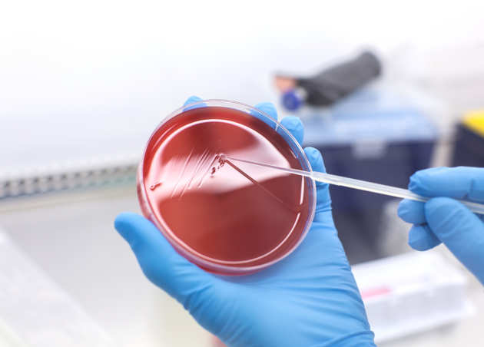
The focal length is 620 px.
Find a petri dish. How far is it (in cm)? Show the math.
Pixel: (226, 189)
Endpoints: (160, 124), (292, 250)
Apparent span = sqrt((292 - 160)^2 + (250 - 124)^2) = 182 px
Physical span: about 9.7 cm
Distance from the camera = focal length * physical span / apparent span = 620 * 9.7 / 182 = 33.0 cm
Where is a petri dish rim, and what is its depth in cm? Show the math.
Pixel: (186, 248)
Endpoints: (206, 269), (244, 104)
Apparent span = sqrt((244 - 206)^2 + (269 - 104)^2) = 169 px
Physical span: about 8.5 cm
Distance from the camera = focal length * physical span / apparent span = 620 * 8.5 / 169 = 31.2 cm
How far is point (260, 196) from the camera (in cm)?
33.6
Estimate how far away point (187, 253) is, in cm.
30.1
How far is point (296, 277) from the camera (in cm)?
33.0
